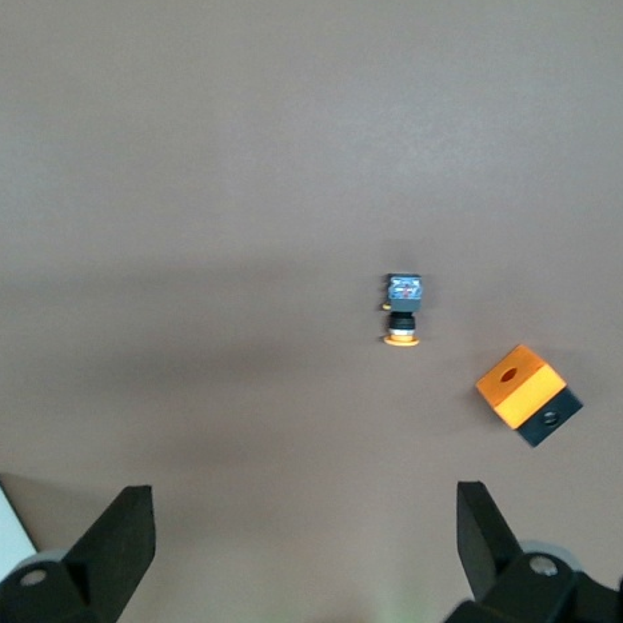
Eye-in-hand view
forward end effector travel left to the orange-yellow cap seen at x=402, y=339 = 0.401 metres
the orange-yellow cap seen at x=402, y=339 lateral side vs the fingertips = right
